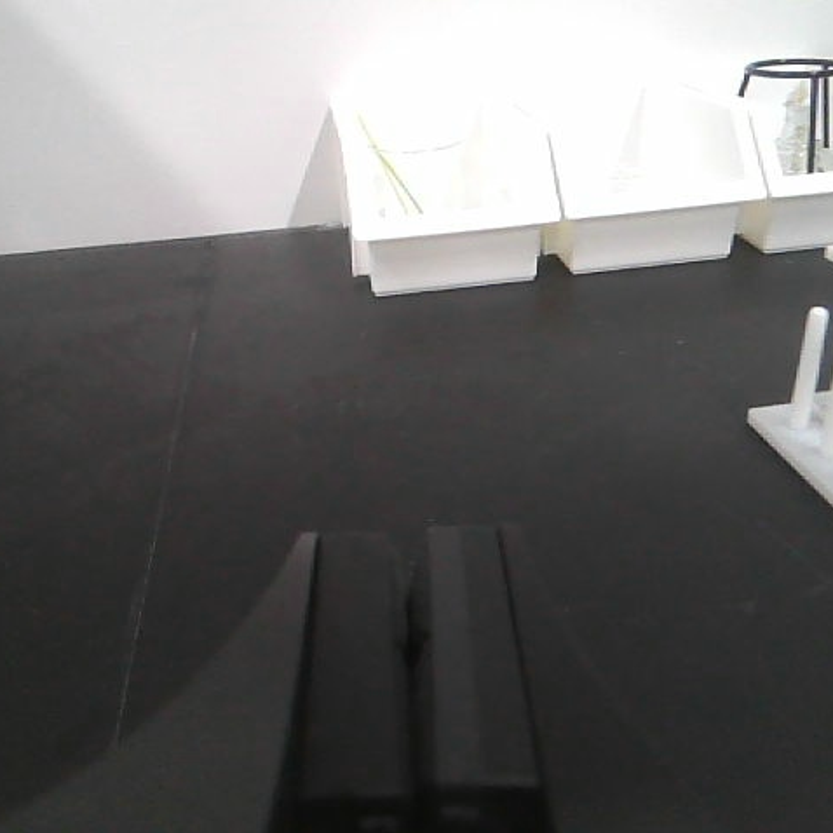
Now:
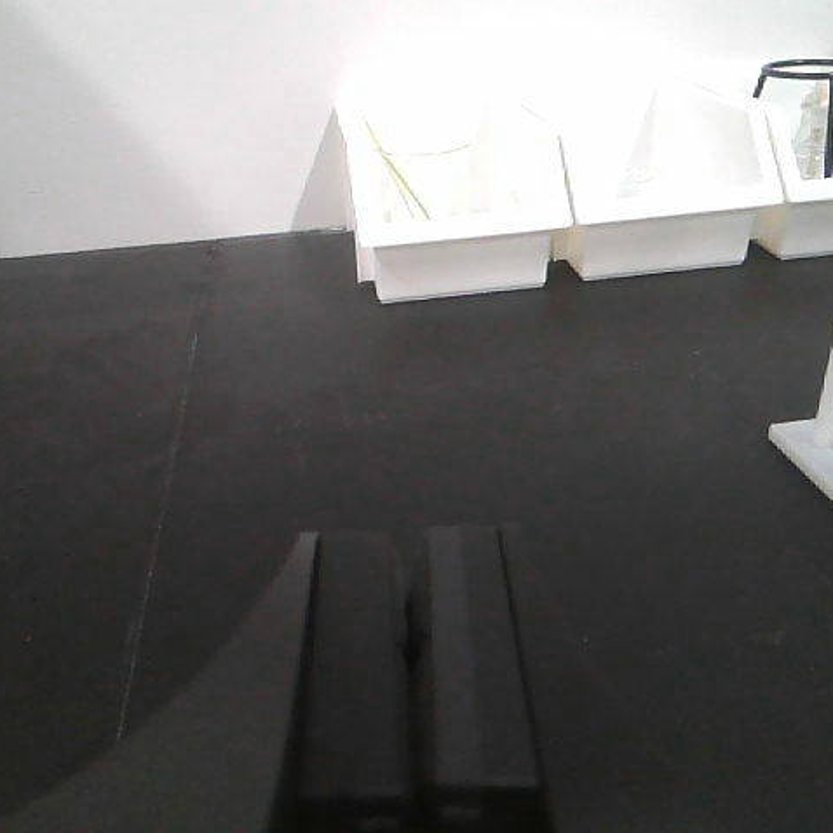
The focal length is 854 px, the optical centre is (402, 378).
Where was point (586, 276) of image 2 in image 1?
[575, 269]
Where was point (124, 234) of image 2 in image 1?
[123, 230]
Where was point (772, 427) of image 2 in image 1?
[751, 412]
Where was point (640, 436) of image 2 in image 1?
[624, 421]
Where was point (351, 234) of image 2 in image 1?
[346, 230]
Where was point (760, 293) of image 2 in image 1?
[743, 285]
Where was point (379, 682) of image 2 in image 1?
on the gripper
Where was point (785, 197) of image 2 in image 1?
[767, 192]
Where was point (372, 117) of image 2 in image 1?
[366, 115]
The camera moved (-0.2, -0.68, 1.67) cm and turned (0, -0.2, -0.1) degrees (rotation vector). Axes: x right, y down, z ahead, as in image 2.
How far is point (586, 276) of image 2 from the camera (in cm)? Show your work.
In image 1: (575, 269)
Lens distortion: small
Without the rotation = (575, 269) rotated by (0, 0.2, 0.1) degrees = (578, 269)
Disparity in x = 578 - 586 = -8 px, too small to triangulate
Estimated depth: about 65.8 cm
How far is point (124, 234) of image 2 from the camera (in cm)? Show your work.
In image 1: (123, 230)
Lens distortion: small
Without the rotation = (123, 230) rotated by (0, 0.2, 0.1) degrees = (127, 230)
Disparity in y = 230 - 234 = -4 px, too small to triangulate
Estimated depth: about 81.4 cm
